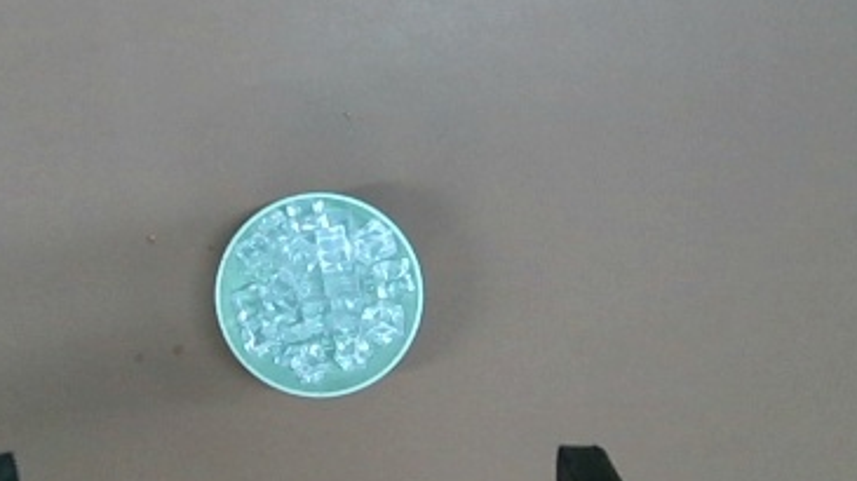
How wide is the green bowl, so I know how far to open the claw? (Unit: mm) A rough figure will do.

135

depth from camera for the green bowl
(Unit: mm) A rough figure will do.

603

